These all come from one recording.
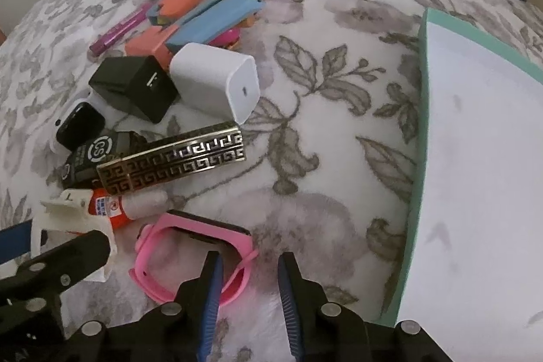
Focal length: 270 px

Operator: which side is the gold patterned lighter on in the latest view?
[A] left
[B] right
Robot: [A]
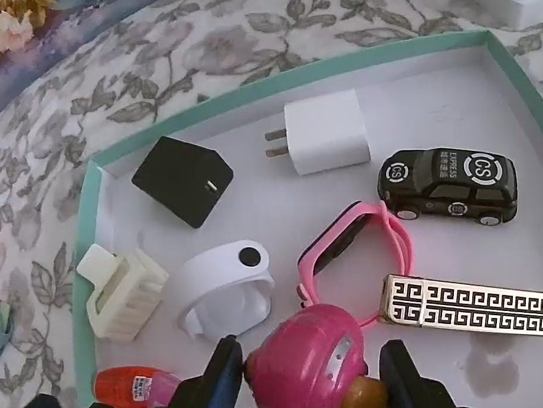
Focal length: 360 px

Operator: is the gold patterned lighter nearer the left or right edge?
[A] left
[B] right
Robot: [B]
